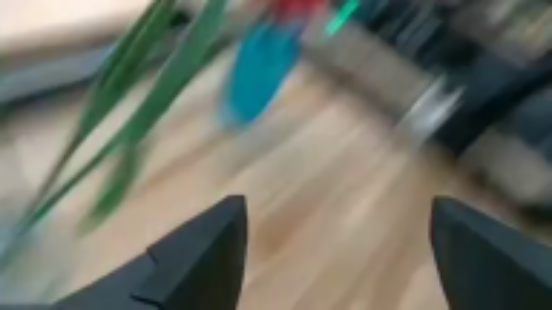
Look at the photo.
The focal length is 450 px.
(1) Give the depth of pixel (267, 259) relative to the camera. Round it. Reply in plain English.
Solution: It's 45 cm away.
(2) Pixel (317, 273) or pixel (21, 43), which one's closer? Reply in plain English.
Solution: Going with pixel (317, 273).
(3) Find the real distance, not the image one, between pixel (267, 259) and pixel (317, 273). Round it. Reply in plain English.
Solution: About 5 cm, straight-line.
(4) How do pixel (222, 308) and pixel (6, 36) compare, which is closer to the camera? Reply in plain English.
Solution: Pixel (222, 308), I think.
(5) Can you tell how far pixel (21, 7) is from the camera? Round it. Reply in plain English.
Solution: 59 cm from the camera.
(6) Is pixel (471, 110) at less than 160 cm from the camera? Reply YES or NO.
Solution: YES.
